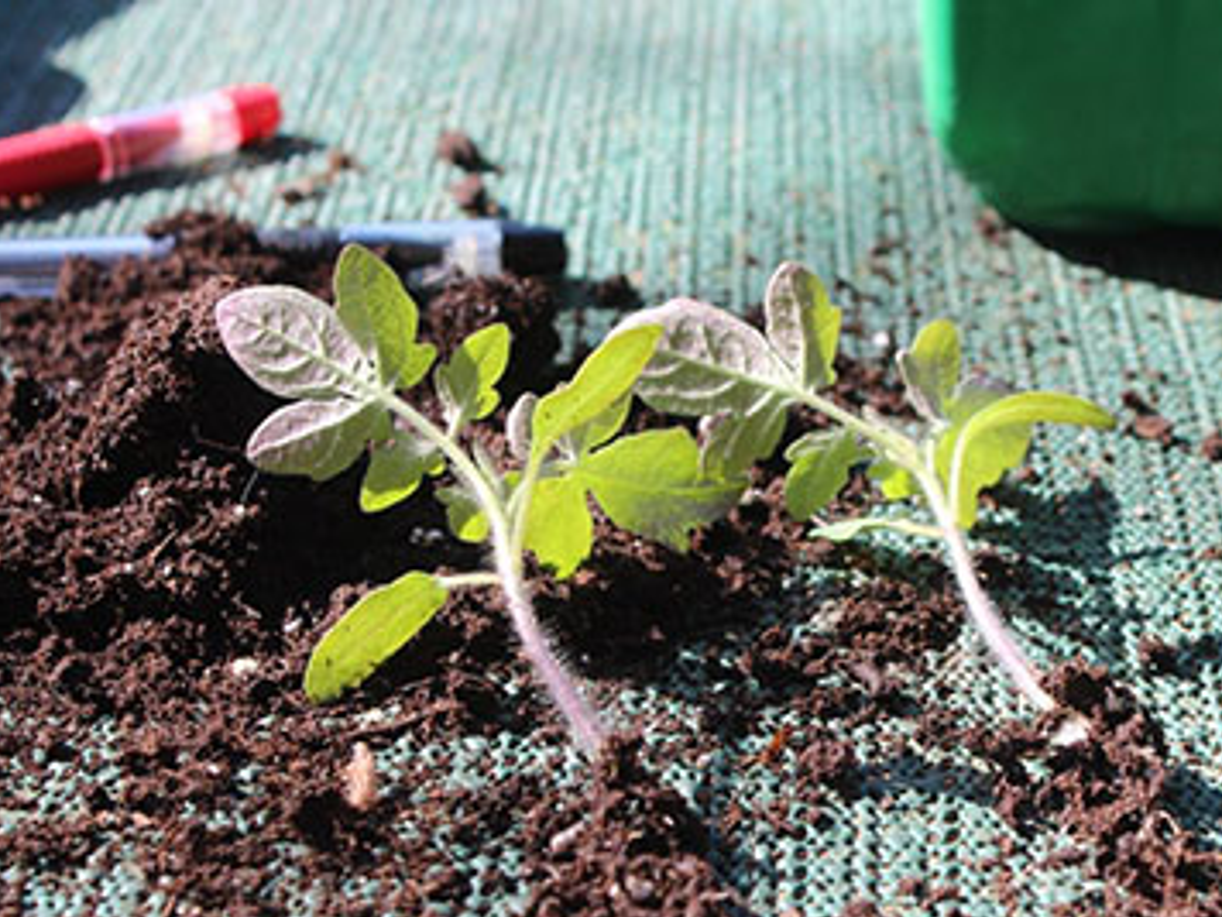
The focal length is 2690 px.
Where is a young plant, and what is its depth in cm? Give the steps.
Position in the image: (471, 489)
Edge pixels: (217, 317), (684, 544)
Apparent size = √((684 − 217)² + (544 − 317)²) = 519 px
Physical size ≈ 5.8 cm
Depth = focal length × physical size / apparent size = 2690 × 5.8 / 519 = 30.1 cm
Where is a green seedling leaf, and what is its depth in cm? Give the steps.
Position in the image: (1000, 444)
Edge pixels: (942, 479), (1082, 400)
Apparent size = √((1082 − 942)² + (479 − 400)²) = 161 px
Physical size ≈ 1.9 cm
Depth = focal length × physical size / apparent size = 2690 × 1.9 / 161 = 31.7 cm
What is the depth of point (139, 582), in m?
0.306
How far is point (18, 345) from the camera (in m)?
0.356
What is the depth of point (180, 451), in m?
0.316
